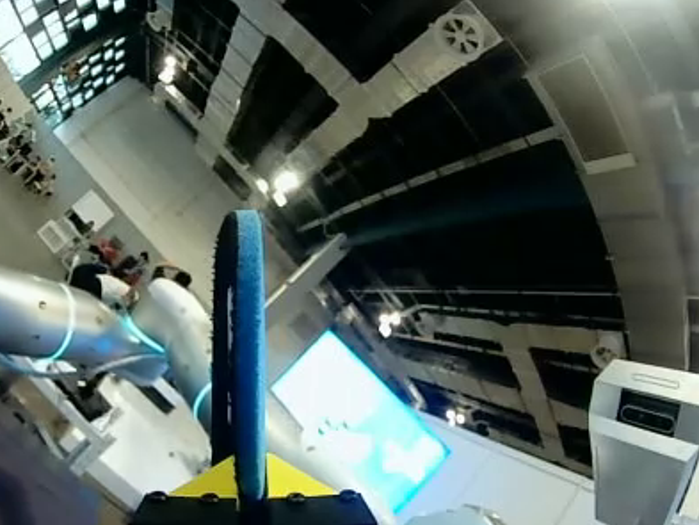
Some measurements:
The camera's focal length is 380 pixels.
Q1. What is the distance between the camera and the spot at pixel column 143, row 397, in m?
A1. The camera is 3.85 m from the spot at pixel column 143, row 397.

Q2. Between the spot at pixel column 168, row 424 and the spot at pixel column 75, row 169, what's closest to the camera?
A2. The spot at pixel column 168, row 424 is closer to the camera.

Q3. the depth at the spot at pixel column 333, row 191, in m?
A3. 6.42 m or so.

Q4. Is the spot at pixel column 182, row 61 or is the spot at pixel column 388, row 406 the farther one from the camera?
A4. The spot at pixel column 182, row 61, I'd say.

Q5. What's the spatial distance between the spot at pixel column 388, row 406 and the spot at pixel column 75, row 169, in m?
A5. About 7.48 m.

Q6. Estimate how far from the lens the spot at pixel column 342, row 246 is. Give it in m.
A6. That's 6.99 m.

